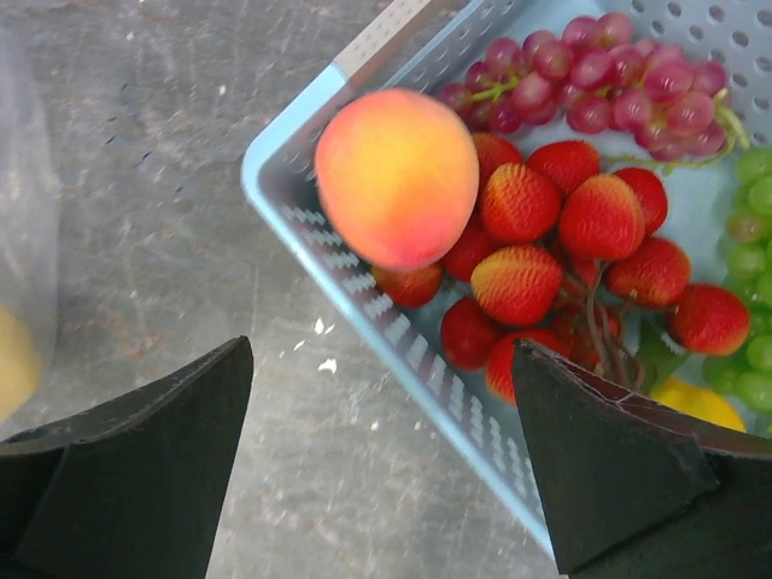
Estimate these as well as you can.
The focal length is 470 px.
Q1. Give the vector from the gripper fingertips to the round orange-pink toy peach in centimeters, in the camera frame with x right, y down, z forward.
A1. (0.6, -6.3, 4.0)

